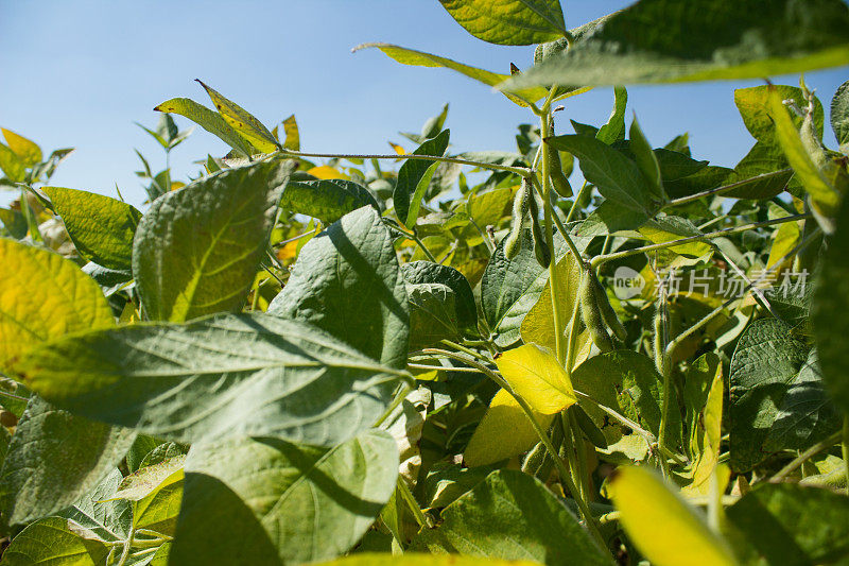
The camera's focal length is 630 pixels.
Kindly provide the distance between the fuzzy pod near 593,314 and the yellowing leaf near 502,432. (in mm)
74 mm.
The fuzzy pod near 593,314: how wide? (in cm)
1.0 cm.
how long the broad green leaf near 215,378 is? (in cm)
12.1 cm.
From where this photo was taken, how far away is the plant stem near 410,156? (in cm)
27.9 cm.
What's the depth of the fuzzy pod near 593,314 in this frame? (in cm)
31.0 cm.
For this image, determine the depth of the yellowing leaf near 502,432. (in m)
0.316 m.
